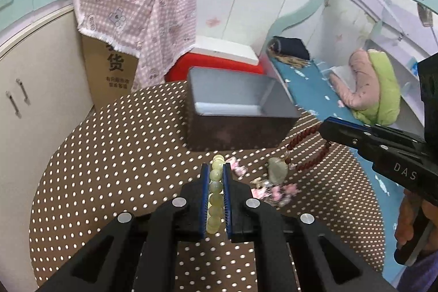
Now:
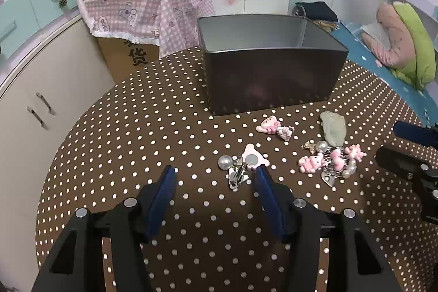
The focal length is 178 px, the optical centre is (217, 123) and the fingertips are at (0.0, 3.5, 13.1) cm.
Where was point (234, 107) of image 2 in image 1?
[205, 146]
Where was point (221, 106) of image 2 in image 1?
[196, 145]
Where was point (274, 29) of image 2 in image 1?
[247, 88]
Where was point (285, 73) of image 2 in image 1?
[248, 130]
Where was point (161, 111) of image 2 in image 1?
[149, 141]
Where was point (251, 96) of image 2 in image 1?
[220, 140]
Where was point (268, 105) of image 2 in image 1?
[231, 148]
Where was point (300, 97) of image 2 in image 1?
[256, 143]
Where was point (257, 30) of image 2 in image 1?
[234, 88]
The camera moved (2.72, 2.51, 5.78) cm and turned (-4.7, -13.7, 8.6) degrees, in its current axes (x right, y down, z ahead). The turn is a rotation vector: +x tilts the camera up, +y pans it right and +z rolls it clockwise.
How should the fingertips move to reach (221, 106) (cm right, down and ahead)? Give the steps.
In image 1: (196, 145)
Lens distortion: small
Without the rotation = (196, 145) rotated by (4.7, 13.7, -8.6) degrees = (241, 130)
Shift in y = 130 − 106 = 24 px
Pixels from centre = 130 − 123 = 7 px
Depth = (focal length × move down − pixels from centre × move ahead) ÷ shift = (178 × 2.51 − 7 × 5.78) ÷ 24 = (446.78 − 40.46) ÷ 24 = 406.32 ÷ 24 = 16.9 cm
Right of the camera = (x − centre x) × depth ÷ focal length = (221 − 217) × 16.9 ÷ 178 = 0.4 cm
Down from the camera = (y − centre y) × depth ÷ focal length = (106 − 123) × 16.9 ÷ 178 = -1.6 cm
Offset = (right, down, depth) − fingertips = (0.4, -1.6, 16.9) − (0.0, 3.5, 13.1) = (0.4, -5.1, 3.8) cm
Is that point where the fingertips would close? no
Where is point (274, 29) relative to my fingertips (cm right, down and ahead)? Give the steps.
In image 1: (247, 88)
Lens distortion: too large to triangulate
Estimated depth ≈ 19.4 cm
Right of the camera ≈ 7.2 cm
Down from the camera ≈ -12.0 cm
Offset = (right, down, depth) − fingertips = (7.2, -12.0, 19.4) − (0.0, 3.5, 13.1) = (7.2, -15.5, 6.3) cm
Is that point where the fingertips would close? no
